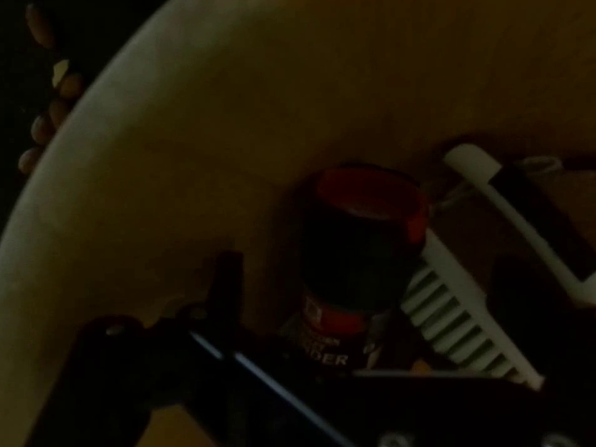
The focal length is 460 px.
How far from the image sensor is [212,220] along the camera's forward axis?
13.3 cm

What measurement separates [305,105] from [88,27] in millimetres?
173

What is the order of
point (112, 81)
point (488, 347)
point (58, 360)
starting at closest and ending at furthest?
point (112, 81)
point (58, 360)
point (488, 347)

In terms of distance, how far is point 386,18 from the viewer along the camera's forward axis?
0.339 ft

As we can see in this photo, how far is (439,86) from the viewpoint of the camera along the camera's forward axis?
143mm

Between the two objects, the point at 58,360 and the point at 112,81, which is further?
the point at 58,360

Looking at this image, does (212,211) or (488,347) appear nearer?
(212,211)

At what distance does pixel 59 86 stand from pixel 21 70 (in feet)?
0.077

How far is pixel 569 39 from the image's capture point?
12.8 cm

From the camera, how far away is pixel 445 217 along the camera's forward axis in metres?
0.203

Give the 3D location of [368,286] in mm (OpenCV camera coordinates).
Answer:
(23, 21, 152)

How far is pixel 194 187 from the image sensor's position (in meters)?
0.116

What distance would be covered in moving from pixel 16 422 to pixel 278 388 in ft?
0.235

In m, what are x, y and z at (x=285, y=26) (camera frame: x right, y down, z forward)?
(-0.003, -0.039, 0.091)

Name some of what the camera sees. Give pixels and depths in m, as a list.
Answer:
- spice bottle (363,254): 0.146 m

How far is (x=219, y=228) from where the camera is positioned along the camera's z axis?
14.0cm

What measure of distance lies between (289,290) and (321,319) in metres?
0.047

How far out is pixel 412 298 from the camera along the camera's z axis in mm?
174
